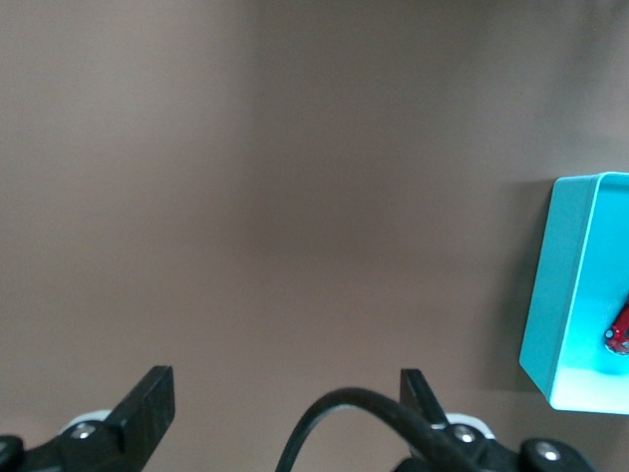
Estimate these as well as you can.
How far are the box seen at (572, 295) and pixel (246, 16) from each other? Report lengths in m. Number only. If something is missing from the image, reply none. 0.508
